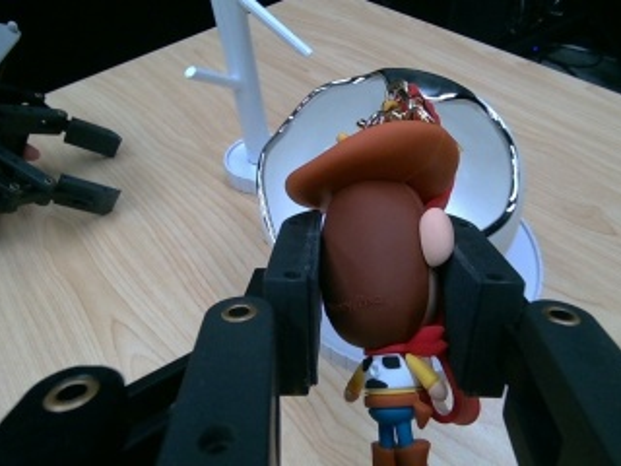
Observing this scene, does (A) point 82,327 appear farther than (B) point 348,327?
Yes

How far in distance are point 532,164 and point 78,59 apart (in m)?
0.618

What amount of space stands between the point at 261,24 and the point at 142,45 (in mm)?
232

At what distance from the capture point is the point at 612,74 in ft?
4.802

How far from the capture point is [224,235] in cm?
30.9

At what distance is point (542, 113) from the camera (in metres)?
0.368

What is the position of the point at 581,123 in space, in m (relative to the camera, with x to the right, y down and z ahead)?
(0.239, -0.097, 0.353)

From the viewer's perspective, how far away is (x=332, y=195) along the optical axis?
10.2 centimetres

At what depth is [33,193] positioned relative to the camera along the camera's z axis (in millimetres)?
290

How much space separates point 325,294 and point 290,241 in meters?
0.014

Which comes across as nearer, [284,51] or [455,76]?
[455,76]

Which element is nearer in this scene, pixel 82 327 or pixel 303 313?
pixel 303 313

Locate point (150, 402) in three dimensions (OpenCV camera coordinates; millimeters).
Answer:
(-25, 27, 69)

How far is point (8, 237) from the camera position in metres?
0.329

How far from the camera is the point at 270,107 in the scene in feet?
1.355

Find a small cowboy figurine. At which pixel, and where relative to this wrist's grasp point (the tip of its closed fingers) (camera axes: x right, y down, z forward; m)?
(387, 263), offset (-0.001, 0.000, -0.024)

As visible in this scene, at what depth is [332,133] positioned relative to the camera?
9.95 inches

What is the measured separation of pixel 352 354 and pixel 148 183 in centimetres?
22.8
